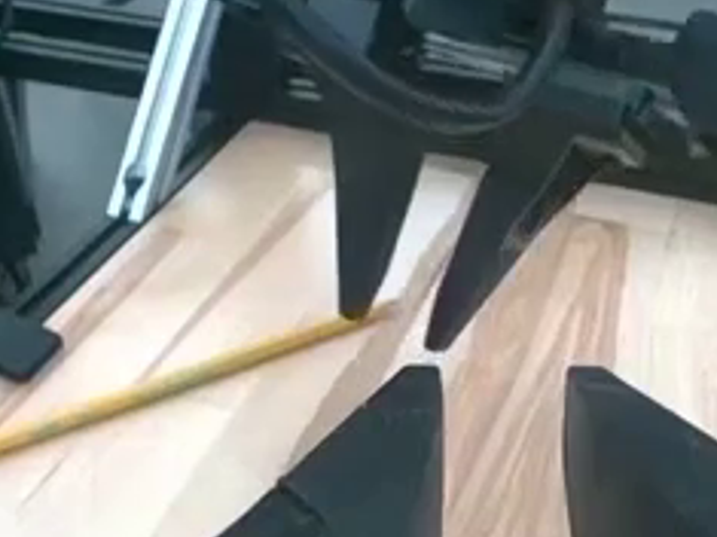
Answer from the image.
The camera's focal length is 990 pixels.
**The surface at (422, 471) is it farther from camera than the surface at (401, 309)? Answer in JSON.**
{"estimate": false}

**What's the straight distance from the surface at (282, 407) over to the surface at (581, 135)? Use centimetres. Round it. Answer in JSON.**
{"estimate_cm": 18}

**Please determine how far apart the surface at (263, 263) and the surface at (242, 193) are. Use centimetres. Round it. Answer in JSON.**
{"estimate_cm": 6}

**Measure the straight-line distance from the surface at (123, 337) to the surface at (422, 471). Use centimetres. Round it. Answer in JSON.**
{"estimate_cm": 34}

